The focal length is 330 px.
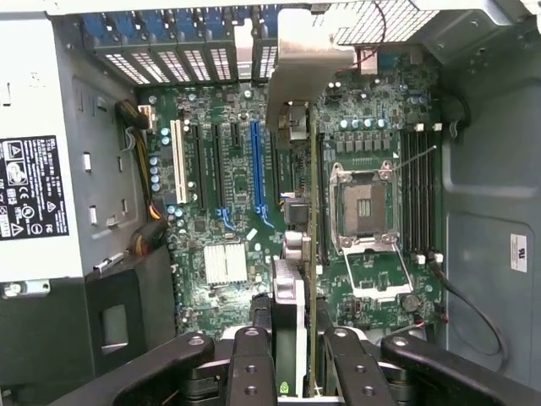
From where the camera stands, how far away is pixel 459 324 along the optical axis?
363mm

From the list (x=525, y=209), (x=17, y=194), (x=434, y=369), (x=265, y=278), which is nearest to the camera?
(x=434, y=369)

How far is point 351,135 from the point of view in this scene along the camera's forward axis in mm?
364

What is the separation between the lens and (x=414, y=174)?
1.212ft

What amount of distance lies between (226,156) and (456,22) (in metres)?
0.237

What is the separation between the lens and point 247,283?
37.2 cm

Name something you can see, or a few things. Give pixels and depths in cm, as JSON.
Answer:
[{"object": "gpu", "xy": [294, 279], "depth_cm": 13.6}, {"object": "open CPU socket", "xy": [365, 201], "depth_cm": 37.1}]

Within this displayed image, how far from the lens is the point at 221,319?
14.75 inches

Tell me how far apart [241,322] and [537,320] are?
0.271 m

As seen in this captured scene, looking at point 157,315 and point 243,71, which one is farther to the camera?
point 243,71

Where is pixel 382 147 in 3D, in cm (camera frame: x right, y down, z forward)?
(12.4, -6.5, 36.5)

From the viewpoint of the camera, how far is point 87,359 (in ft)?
0.728

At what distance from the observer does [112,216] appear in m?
0.274

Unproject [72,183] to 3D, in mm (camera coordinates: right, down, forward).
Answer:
(-128, -16, 214)

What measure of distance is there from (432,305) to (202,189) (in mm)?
298

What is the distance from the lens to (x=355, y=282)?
380 millimetres

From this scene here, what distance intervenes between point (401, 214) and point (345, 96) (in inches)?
5.77

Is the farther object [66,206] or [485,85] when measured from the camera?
[485,85]
